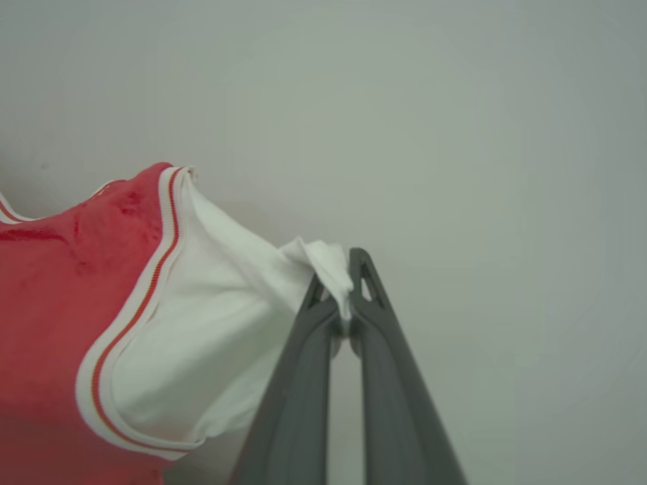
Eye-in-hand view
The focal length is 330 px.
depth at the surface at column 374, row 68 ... 23 cm
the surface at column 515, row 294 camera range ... 26 cm
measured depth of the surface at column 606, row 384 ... 29 cm
